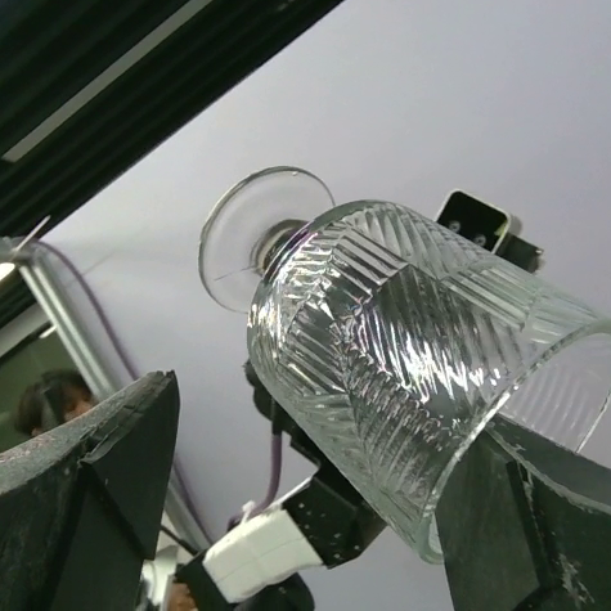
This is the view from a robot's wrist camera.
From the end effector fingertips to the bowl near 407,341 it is 0.045 m.
